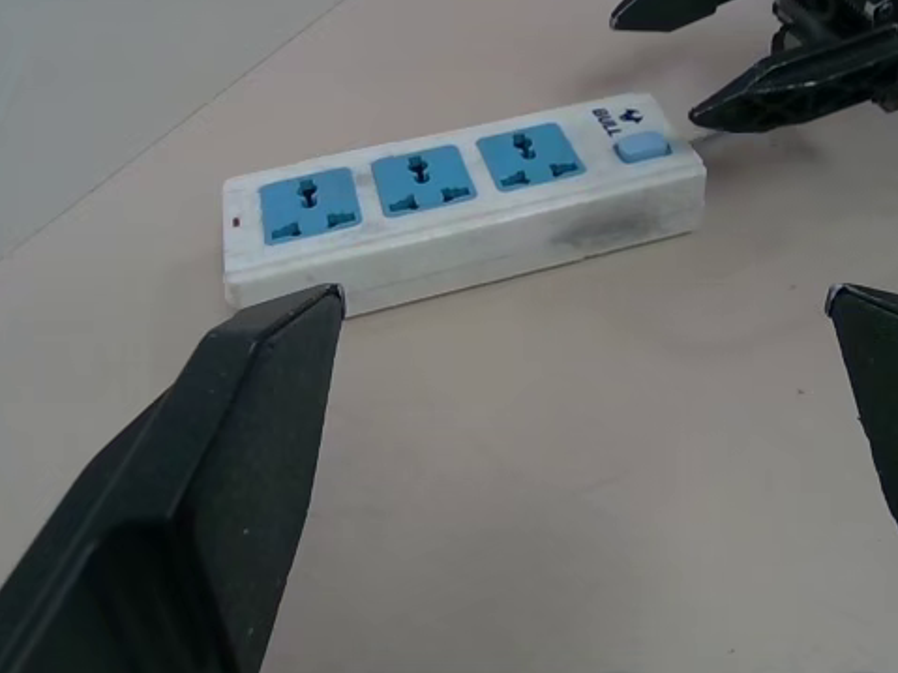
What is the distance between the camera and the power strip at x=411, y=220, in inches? approx. 10 in
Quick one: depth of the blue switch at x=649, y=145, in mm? approx. 279 mm
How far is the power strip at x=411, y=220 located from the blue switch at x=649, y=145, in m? approx. 0.09 m
